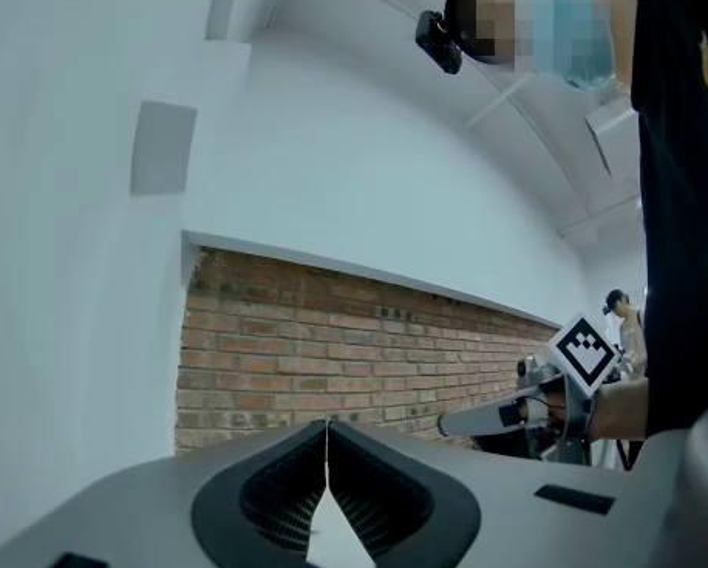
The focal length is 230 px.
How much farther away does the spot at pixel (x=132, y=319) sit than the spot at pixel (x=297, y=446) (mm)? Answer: 298 millimetres
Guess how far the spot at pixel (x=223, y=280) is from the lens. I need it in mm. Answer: 696 millimetres
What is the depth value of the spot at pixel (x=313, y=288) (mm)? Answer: 852 millimetres
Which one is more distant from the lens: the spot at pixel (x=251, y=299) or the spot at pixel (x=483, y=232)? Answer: the spot at pixel (x=483, y=232)
